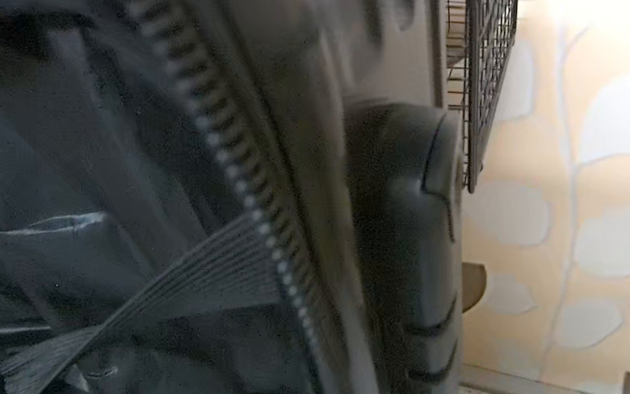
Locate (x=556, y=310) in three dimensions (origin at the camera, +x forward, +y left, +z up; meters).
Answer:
(0.411, -0.233, -0.102)

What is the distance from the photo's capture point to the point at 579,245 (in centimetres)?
36.9

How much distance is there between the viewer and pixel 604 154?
0.32 metres

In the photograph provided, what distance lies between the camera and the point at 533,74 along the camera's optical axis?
319mm

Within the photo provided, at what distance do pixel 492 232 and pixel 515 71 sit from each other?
0.14 meters

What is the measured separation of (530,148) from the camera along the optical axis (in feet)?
1.14

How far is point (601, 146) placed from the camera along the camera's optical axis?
32.1cm

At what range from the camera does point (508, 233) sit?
1.299 feet

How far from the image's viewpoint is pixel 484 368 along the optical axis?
47.7 cm

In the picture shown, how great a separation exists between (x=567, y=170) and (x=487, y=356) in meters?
0.23

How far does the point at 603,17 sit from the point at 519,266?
0.22 m

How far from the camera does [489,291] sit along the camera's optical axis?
437 millimetres

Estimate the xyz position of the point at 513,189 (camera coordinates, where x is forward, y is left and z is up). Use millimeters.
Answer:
(372, -172, 6)

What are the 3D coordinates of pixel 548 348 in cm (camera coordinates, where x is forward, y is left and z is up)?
(43.5, -23.8, -14.4)

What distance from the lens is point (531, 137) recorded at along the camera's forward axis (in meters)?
0.34
